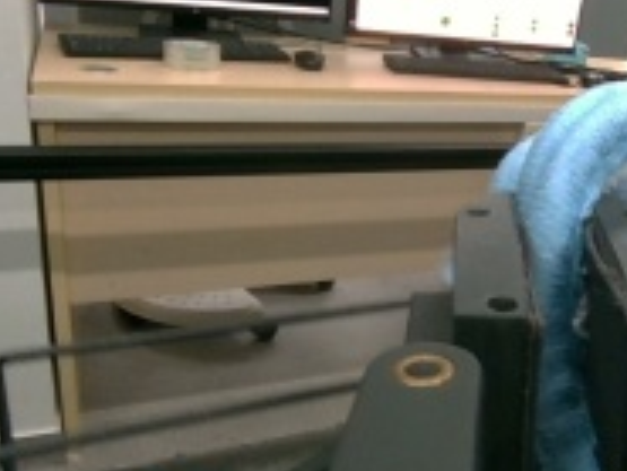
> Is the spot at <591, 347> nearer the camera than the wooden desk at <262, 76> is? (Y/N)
Y
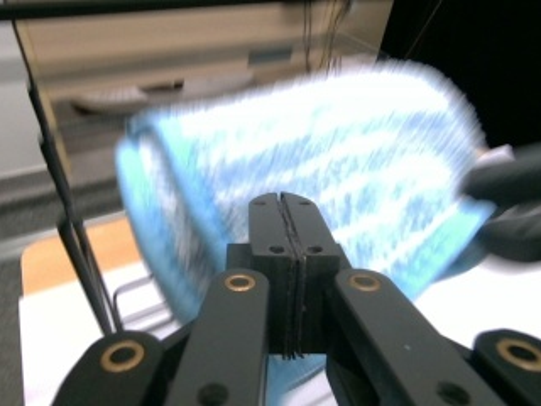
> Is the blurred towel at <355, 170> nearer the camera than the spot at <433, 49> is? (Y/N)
Y
